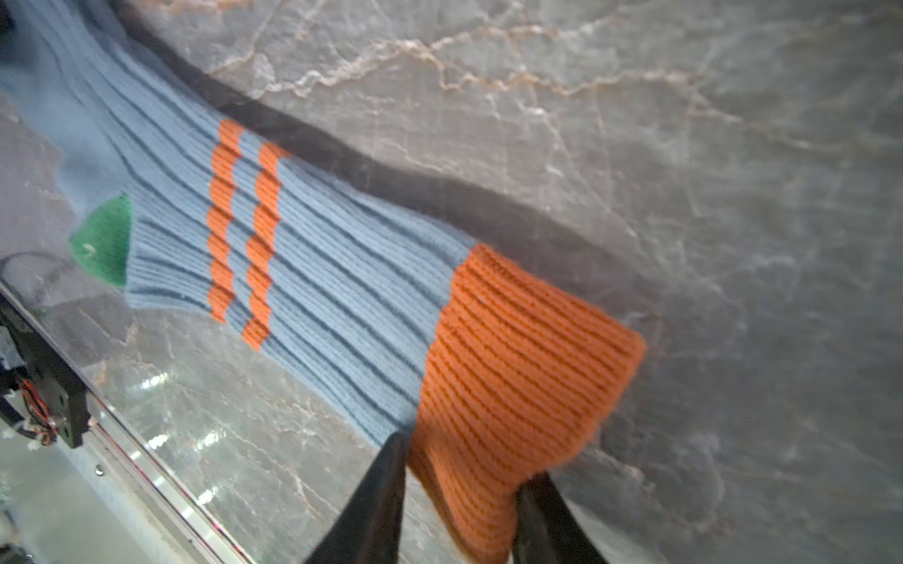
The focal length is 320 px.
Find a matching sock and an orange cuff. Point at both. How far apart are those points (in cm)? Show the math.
Matching sock: at (440, 345), depth ≈ 8.7 cm
Orange cuff: at (503, 382), depth ≈ 7.7 cm
Offset in the image plane ≈ 1.7 cm
Depth offset = 8.7 - 7.7 = 1.0 cm
Total distance = √(offset in the image plane² + depth offset²) = √(1.7² + 1.0²) = 2.0 cm
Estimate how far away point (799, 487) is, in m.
0.069
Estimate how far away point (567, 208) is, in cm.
7.5
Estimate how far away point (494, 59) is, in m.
0.074
